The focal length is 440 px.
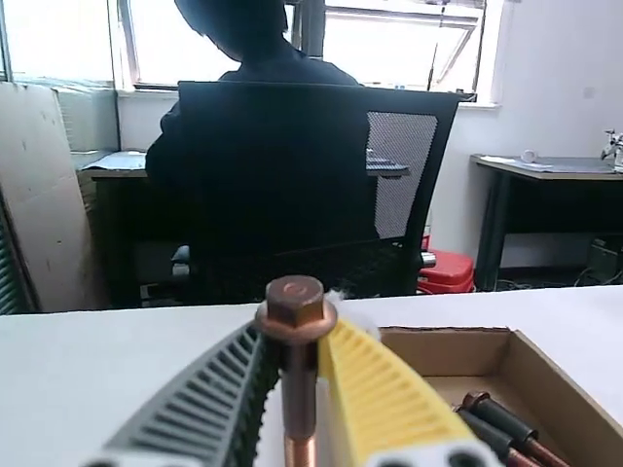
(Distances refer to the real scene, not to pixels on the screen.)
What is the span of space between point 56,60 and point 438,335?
1394 mm

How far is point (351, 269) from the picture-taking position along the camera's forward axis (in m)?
0.827

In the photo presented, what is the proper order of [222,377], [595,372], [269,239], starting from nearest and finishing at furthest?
1. [222,377]
2. [595,372]
3. [269,239]

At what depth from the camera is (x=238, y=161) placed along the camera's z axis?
0.712m

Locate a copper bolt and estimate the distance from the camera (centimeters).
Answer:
[293, 370], 11.3 centimeters

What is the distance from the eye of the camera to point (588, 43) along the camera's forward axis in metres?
2.174

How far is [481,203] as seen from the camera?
91.42 inches

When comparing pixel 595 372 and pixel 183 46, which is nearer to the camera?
pixel 595 372

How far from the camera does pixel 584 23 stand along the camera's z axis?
84.59 inches

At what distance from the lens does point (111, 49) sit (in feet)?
6.205

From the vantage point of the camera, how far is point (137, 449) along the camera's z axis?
3.08 inches

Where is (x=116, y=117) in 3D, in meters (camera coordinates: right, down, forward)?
(-0.873, -0.522, 1.964)

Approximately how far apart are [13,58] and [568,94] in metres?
2.351

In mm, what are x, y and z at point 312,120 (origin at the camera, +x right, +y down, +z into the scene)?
(1, -186, 714)

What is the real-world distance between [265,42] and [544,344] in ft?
2.214

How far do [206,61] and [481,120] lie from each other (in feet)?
4.506

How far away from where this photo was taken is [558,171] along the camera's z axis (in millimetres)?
1734

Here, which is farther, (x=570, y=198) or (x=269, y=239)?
(x=570, y=198)
